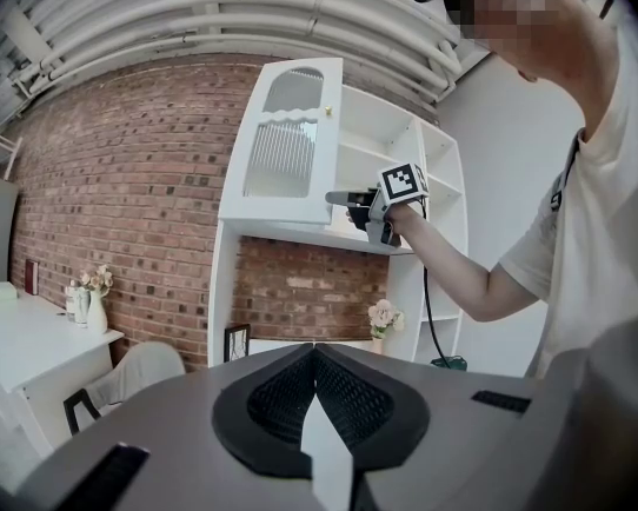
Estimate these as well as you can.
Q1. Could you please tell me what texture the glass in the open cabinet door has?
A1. Vertical ribbed lines

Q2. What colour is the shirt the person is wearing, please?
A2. The person's shirt is white.

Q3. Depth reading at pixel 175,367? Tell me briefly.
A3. 51.0 centimeters, roughly.

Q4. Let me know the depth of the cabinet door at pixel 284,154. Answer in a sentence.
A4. It's about 46.0 centimeters away.

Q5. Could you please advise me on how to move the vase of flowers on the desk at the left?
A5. Hold the vase body gently and keep it upright

